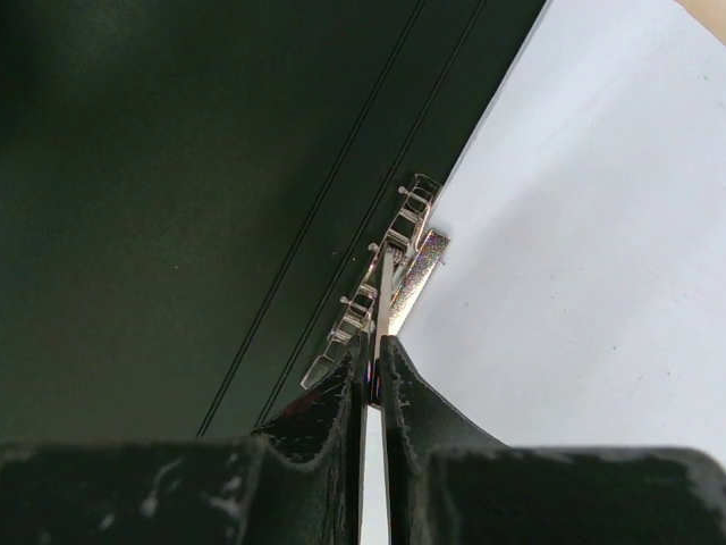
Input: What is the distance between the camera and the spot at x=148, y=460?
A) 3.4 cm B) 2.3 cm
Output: A)
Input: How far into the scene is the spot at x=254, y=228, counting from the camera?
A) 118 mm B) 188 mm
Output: B)
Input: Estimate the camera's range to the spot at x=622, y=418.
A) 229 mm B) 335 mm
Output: A)
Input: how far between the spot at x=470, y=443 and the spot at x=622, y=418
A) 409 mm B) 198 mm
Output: B)
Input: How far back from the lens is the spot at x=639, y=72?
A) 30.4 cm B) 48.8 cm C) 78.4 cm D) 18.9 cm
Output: D)
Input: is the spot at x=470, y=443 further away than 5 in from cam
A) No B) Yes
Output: A)
